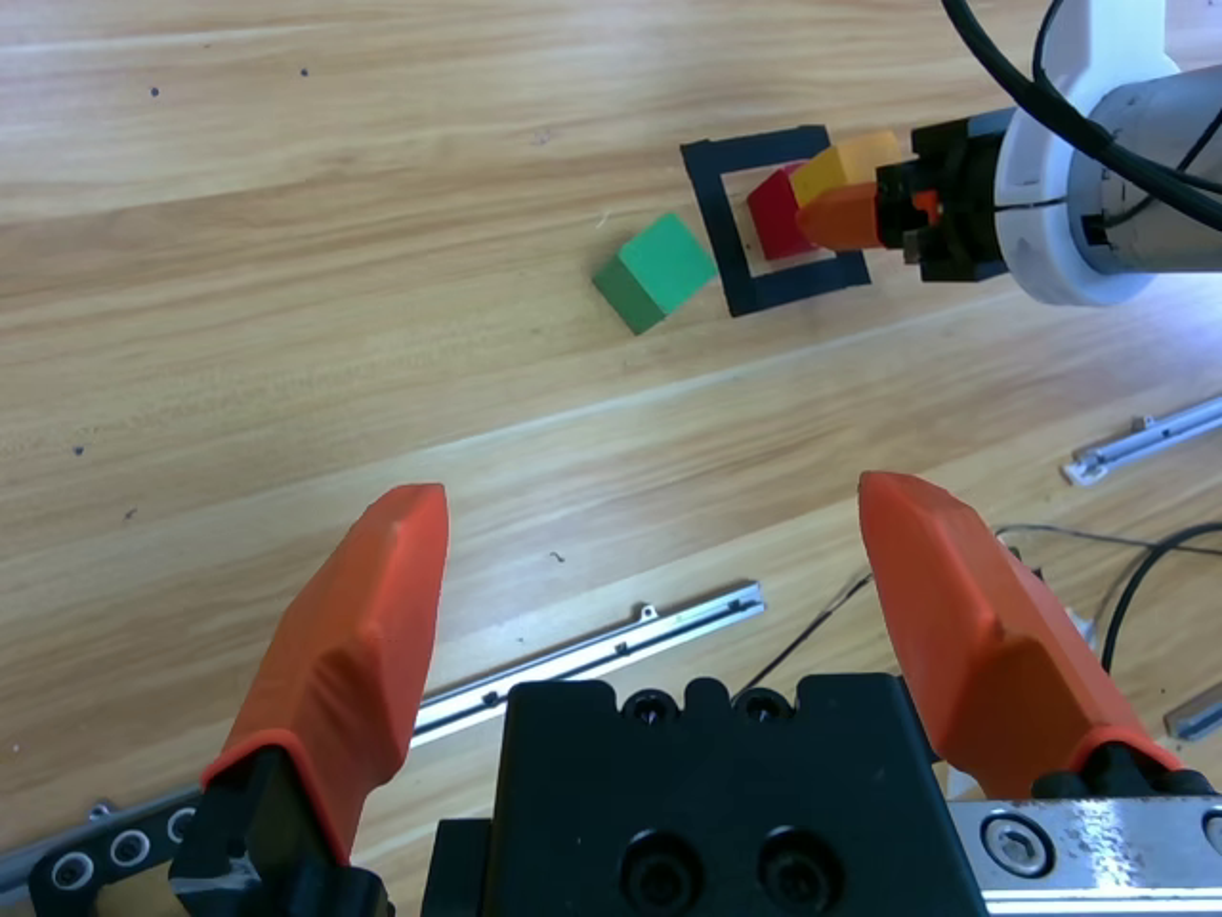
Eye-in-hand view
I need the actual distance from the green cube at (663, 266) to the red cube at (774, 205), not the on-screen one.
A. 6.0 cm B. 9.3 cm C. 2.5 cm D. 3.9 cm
B. 9.3 cm
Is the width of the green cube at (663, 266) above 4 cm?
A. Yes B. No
A. Yes
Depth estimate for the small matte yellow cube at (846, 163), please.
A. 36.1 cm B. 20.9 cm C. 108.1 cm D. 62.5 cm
A. 36.1 cm
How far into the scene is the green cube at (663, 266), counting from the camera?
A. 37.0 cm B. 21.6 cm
A. 37.0 cm
